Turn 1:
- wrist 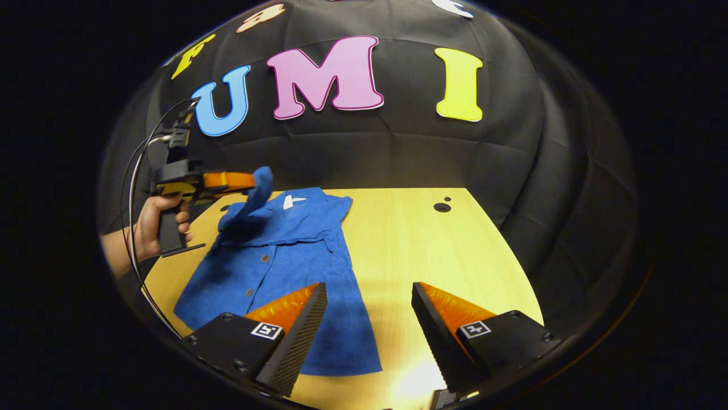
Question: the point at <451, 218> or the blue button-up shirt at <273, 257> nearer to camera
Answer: The blue button-up shirt at <273, 257>.

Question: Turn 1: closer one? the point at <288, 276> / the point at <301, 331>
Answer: The point at <301, 331>.

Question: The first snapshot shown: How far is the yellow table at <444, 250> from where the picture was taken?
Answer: 0.400 m.

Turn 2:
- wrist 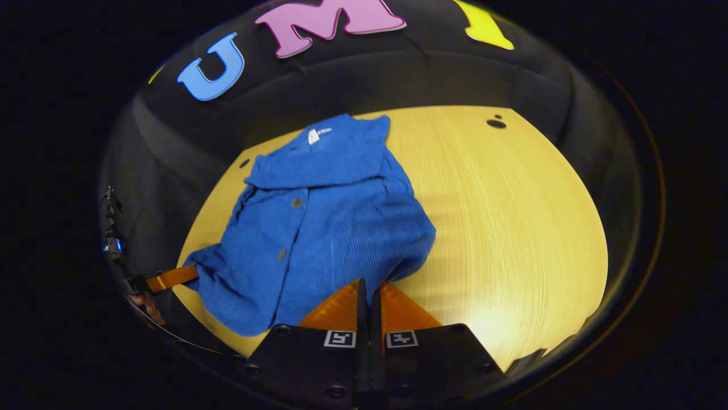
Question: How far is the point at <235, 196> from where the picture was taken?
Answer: 0.464 m.

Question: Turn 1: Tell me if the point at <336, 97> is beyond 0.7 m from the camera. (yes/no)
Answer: No.

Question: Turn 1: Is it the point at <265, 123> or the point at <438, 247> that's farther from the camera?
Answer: The point at <265, 123>.

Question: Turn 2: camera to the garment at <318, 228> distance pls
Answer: 0.291 m.

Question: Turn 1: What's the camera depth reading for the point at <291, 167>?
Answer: 0.650 m.

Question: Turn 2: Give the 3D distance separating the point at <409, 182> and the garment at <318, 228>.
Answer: 0.173 m.

